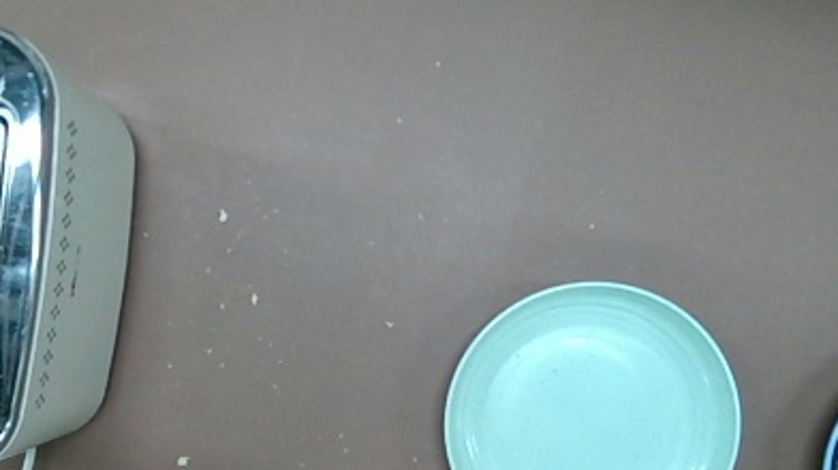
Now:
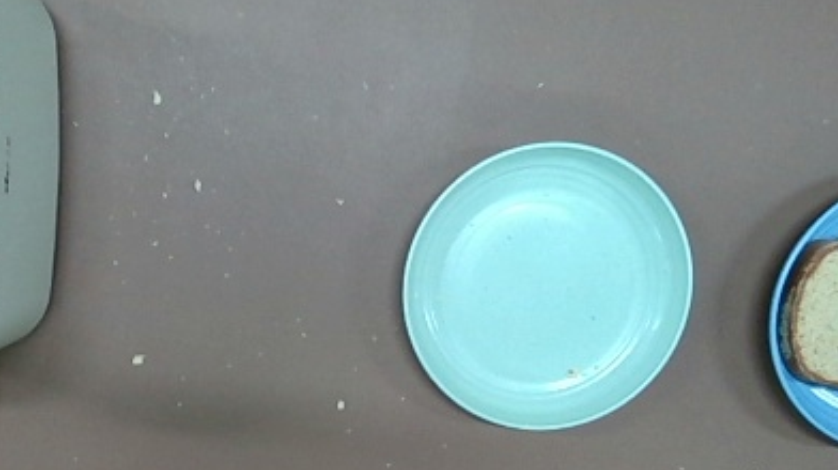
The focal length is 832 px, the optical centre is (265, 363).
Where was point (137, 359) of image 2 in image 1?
[182, 461]
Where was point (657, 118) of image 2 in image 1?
[707, 265]
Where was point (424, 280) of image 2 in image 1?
[467, 406]
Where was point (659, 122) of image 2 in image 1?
[710, 269]
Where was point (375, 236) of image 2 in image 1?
[421, 359]
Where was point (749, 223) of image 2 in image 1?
[801, 374]
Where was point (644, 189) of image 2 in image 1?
[692, 333]
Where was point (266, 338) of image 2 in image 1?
[308, 450]
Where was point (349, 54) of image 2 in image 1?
[407, 187]
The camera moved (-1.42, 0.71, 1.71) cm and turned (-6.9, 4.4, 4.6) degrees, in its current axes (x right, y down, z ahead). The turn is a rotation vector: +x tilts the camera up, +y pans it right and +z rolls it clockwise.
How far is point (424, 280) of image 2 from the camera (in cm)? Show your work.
In image 1: (467, 406)
Lens distortion: small
Corrected for the turn = (467, 406) rotated by (6.9, -4.4, -4.6) degrees = (400, 292)
Parallax in x = 400 - 424 = -24 px
Pixels from centre = 400 - 265 = 135 px
Depth = (focal length * move right - pixels from centre * move ahead) / parallax = (832 * (-1.42) - 135 * 1.71) / (-24) = (-1181.44 - 230.85) / (-24) = -1412.29 / (-24) = 58.8 cm
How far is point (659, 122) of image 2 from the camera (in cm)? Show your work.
In image 1: (710, 269)
Lens distortion: small
Corrected for the turn = (710, 269) rotated by (6.9, -4.4, -4.6) degrees = (627, 138)
Parallax in x = 627 - 659 = -32 px
Pixels from centre = 627 - 265 = 362 px
Depth = (focal length * move right - pixels from centre * move ahead) / parallax = (832 * (-1.42) - 362 * 1.71) / (-32) = (-1181.44 - 619.02) / (-32) = -1800.46 / (-32) = 56.3 cm
